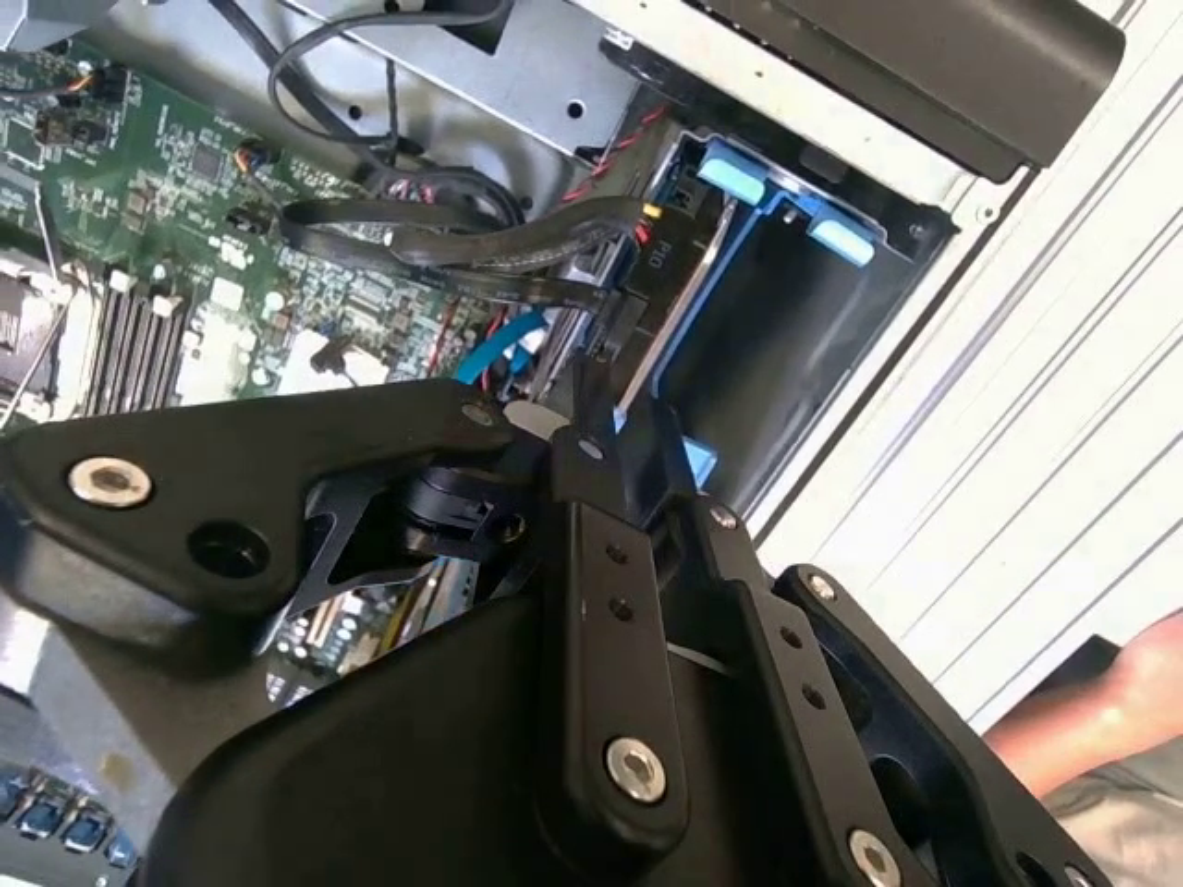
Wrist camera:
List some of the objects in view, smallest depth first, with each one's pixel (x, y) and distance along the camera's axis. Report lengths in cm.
blue drive bracket: [723, 165]; 17.4 cm
open metal computer case: [821, 174]; 17.5 cm
blue cable: [514, 335]; 25.6 cm
black cable: [459, 182]; 31.2 cm
black cable: [378, 172]; 31.7 cm
green circuit board: [143, 182]; 32.6 cm

